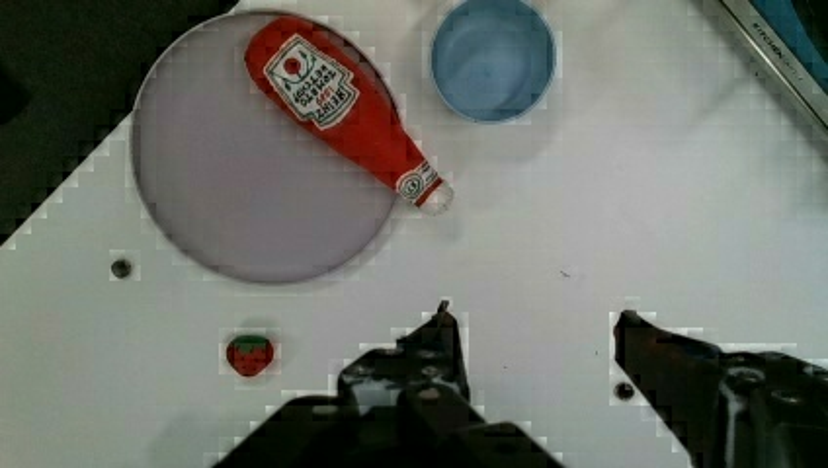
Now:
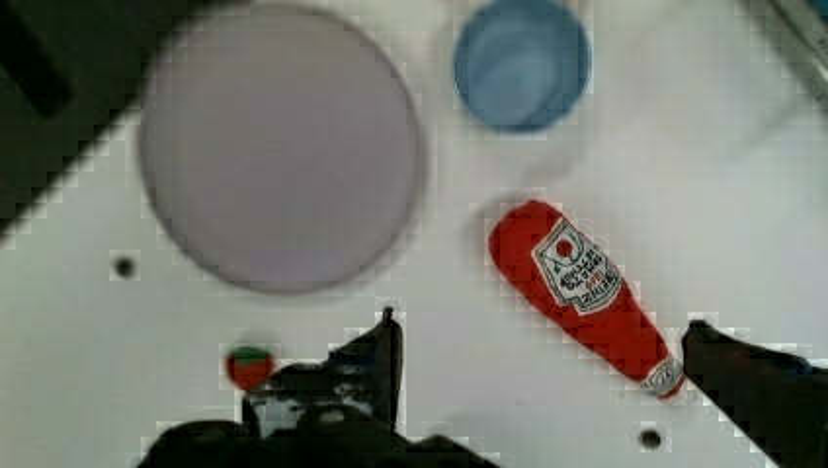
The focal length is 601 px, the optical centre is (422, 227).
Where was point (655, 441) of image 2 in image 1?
[626, 393]
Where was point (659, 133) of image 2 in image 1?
[619, 114]
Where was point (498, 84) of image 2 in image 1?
[469, 80]
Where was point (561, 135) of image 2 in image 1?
[529, 122]
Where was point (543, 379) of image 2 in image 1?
[525, 343]
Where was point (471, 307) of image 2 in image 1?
[456, 281]
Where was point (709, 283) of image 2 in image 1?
[673, 249]
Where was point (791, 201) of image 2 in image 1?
[747, 170]
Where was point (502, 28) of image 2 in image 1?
[468, 29]
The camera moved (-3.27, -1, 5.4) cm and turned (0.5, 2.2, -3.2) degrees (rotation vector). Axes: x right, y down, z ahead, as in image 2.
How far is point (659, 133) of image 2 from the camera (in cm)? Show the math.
In image 1: (619, 114)
Lens distortion: small
Without the rotation = (619, 114) rotated by (-0.5, -2.2, 3.2) degrees = (599, 131)
Disparity in x = 599 - 659 = -60 px
Pixels from centre = 599 - 422 = 177 px
Depth = (focal length * move right - pixels from centre * move ahead) / disparity = (601 * (-3.27) - 177 * 5.4) / (-60) = (-1965.27 - 955.8) / (-60) = -2921.07 / (-60) = 48.7 cm
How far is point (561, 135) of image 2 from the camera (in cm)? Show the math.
In image 1: (529, 122)
Lens distortion: small
Without the rotation = (529, 122) rotated by (-0.5, -2.2, 3.2) degrees = (511, 133)
Disparity in x = 511 - 561 = -50 px
Pixels from centre = 511 - 422 = 89 px
Depth = (focal length * move right - pixels from centre * move ahead) / disparity = (601 * (-3.27) - 89 * 5.4) / (-50) = (-1965.27 - 480.6) / (-50) = -2445.87 / (-50) = 48.9 cm
